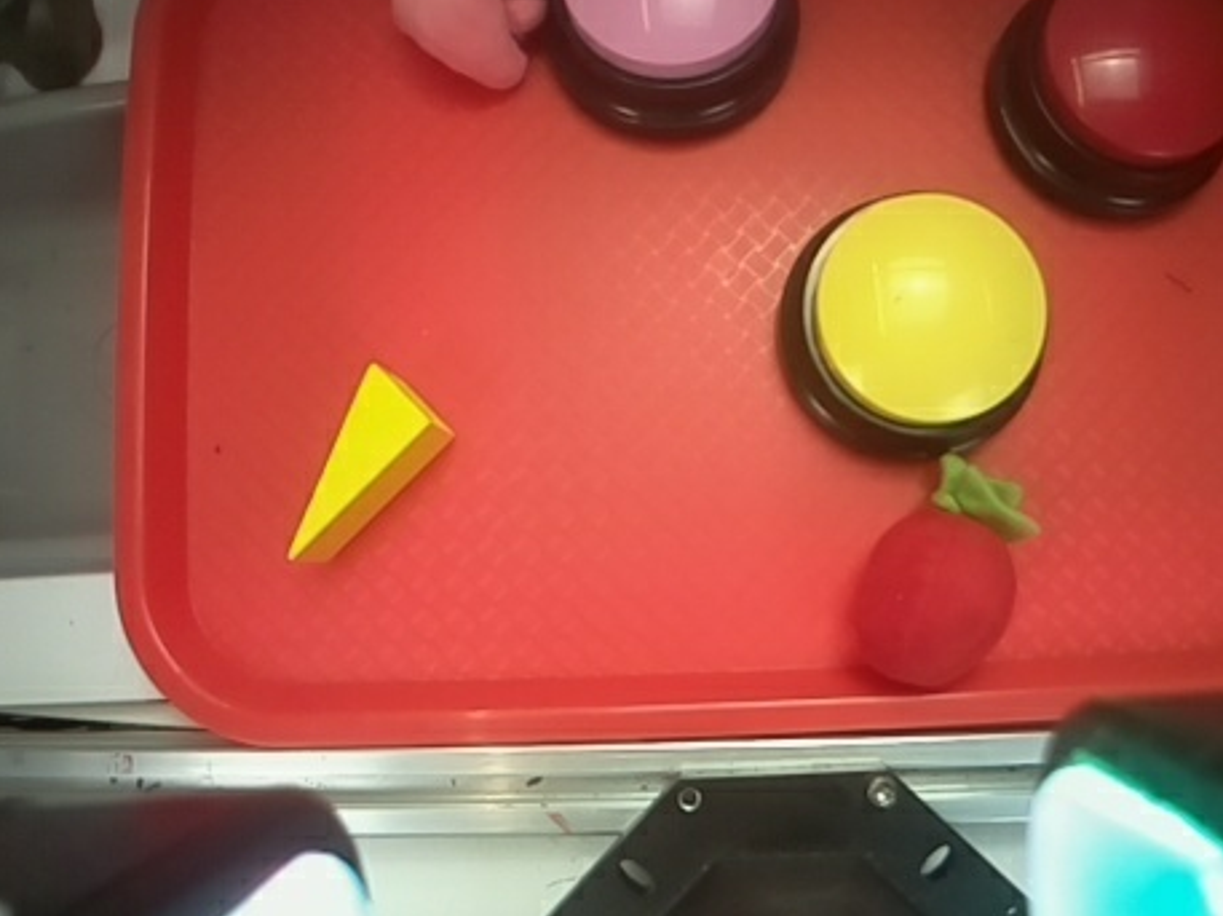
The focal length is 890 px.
The maximum extent of the strawberry is roughly 2.6 inches.
The strawberry lies at roughly 10.1 inches from the camera.
The real width of the strawberry is roughly 1.7 inches.
